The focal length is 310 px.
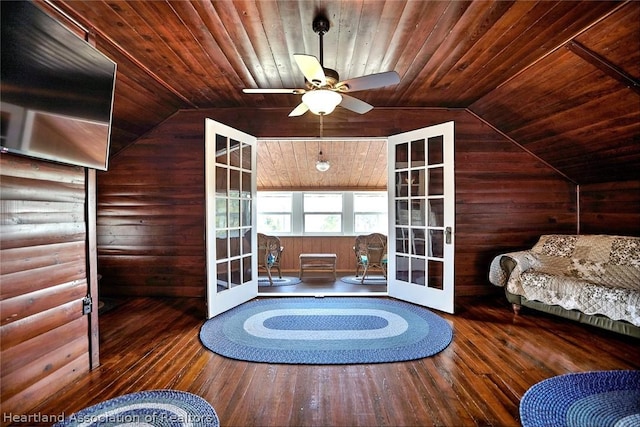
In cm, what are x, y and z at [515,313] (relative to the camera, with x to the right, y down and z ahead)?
(214, 110, 346)

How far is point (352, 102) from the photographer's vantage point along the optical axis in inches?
104

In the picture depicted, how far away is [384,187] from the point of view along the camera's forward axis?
6.84 m

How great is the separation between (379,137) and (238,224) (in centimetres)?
211

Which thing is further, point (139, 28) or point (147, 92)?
point (147, 92)

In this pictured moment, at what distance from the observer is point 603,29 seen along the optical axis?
217cm

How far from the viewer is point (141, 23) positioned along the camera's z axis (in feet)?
7.30

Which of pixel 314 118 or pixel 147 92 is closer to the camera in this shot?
pixel 147 92

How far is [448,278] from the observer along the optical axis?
3479 mm

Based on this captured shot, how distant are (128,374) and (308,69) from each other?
2449 millimetres

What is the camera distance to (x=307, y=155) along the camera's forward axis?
5.97 meters

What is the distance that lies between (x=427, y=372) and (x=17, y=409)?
2.51 m

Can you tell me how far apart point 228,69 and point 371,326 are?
2810 millimetres

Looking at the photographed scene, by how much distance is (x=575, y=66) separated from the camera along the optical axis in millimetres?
2600

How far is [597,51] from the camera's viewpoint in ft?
7.77

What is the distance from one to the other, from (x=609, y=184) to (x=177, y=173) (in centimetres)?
531

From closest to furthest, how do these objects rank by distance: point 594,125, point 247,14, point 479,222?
point 247,14, point 594,125, point 479,222

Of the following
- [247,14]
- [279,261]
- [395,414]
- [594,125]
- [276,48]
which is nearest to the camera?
[395,414]

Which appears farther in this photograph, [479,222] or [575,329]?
[479,222]

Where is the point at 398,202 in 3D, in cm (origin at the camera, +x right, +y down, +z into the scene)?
(100, -14, 403)

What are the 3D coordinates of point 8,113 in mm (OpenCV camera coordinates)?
(-1519, -488, 1536)

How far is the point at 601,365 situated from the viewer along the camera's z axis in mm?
2344

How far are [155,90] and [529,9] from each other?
340cm
